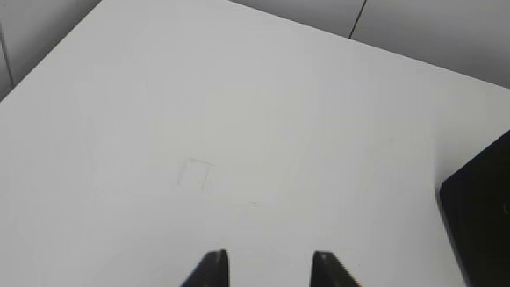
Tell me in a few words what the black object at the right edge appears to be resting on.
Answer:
The white tabletop
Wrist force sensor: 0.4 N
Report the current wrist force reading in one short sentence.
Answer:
The wrist force sensor reads 0.4 N.
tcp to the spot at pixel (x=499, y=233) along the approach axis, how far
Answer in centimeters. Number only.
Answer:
25.4
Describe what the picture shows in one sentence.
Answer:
A mostly empty white tabletop with a few faint marks is seen from above, with a black object at the right edge and two dark gripper fingertips at the bottom.
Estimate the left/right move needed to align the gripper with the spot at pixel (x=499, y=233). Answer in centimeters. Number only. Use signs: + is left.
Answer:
-21.2
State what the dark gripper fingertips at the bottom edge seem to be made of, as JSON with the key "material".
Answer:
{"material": "rubber or plastic"}
